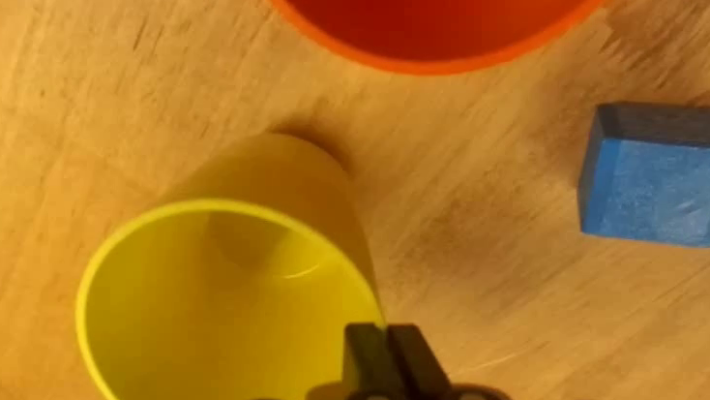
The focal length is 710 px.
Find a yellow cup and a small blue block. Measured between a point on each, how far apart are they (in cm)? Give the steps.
Yellow cup: at (212, 307), depth ≈ 22.5 cm
Small blue block: at (666, 181), depth ≈ 18.2 cm
Gap in the image plane ≈ 12.4 cm
Depth gap = 22.5 - 18.2 = 4.3 cm
Total distance = √(gap in the image plane² + depth gap²) = √(12.4² + 4.3²) = 13.1 cm
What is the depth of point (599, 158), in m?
0.185
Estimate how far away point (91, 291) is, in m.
0.174
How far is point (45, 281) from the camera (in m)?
0.311
